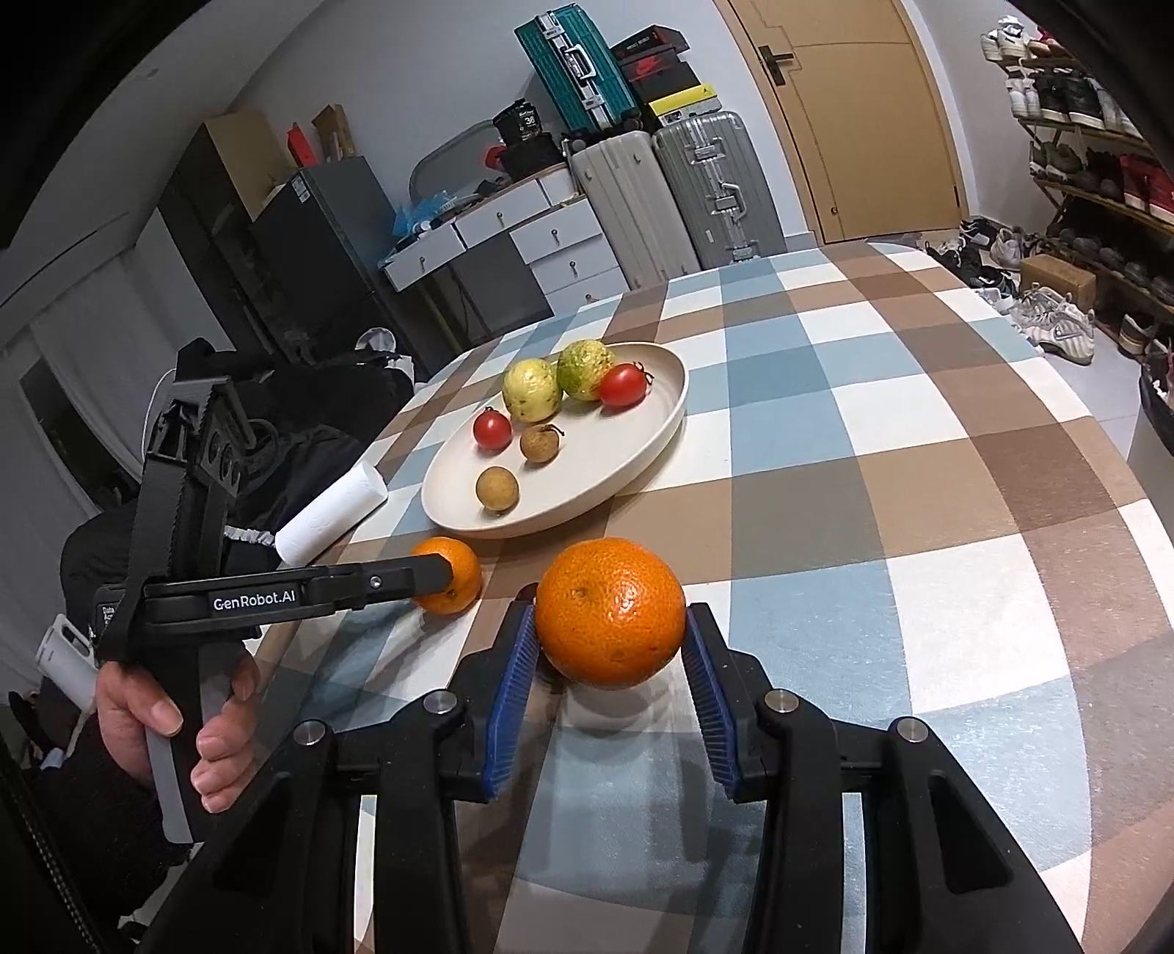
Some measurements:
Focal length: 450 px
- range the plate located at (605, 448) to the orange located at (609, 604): 188 millimetres
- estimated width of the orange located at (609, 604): 39 millimetres
